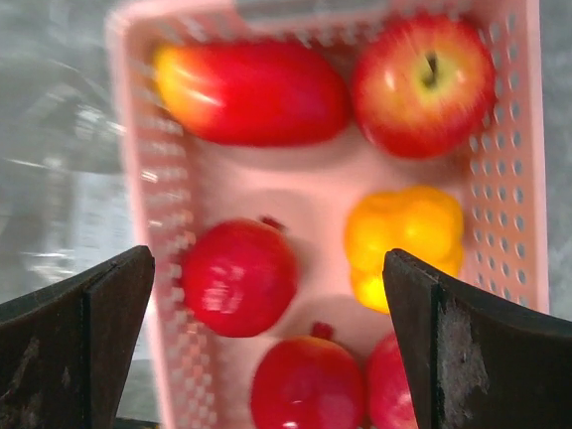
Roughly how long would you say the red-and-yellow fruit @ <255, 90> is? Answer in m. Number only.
0.108

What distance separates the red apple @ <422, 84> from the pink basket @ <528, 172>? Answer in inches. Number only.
2.7

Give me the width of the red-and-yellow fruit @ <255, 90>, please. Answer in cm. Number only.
5.9

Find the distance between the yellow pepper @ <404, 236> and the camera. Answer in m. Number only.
0.198

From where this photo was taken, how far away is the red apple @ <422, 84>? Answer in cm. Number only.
20.0

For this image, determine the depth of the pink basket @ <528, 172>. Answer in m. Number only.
0.196

